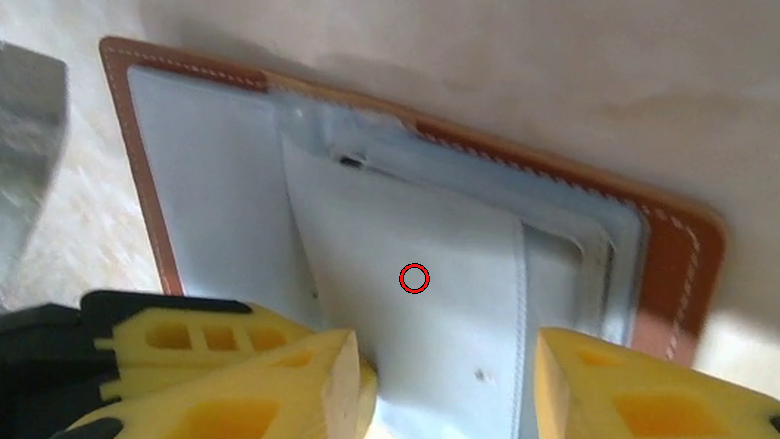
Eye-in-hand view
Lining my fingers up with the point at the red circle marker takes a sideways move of 0.7 centimetres to the left.
